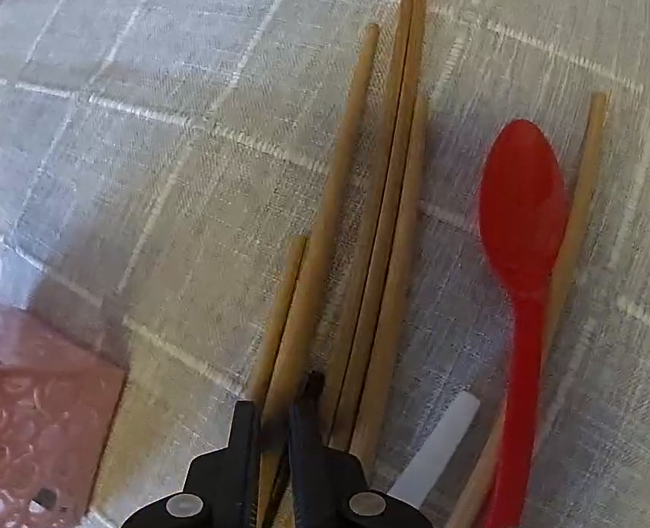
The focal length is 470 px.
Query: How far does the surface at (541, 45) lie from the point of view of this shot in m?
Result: 0.134 m.
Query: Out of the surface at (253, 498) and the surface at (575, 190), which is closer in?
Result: The surface at (253, 498).
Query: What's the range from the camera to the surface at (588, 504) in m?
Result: 0.106 m.
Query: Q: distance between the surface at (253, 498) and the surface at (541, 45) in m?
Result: 0.157 m.
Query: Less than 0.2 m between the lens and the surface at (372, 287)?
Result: Yes.
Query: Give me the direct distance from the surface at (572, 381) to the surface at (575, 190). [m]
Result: 0.055 m.
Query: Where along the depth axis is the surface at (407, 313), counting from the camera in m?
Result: 0.130 m.
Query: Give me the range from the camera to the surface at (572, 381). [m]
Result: 0.115 m.
